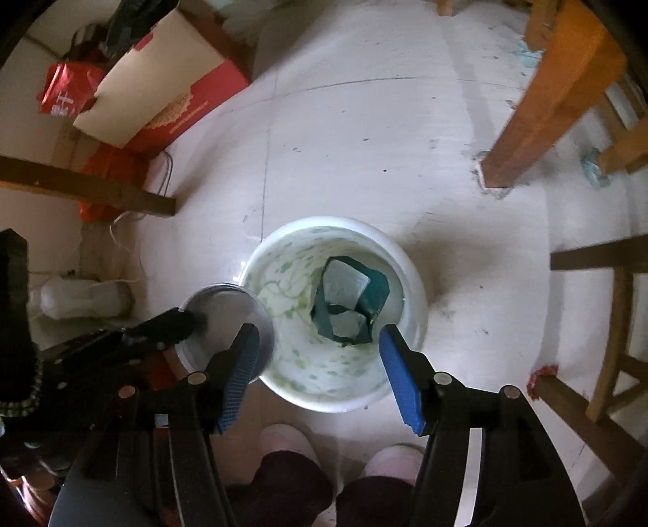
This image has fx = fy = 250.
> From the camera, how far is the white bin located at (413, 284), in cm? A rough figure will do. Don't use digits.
Twenty centimetres
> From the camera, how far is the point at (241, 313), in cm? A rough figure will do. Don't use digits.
Nineteen centimetres
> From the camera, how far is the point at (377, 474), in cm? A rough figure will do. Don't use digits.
Thirty-one centimetres
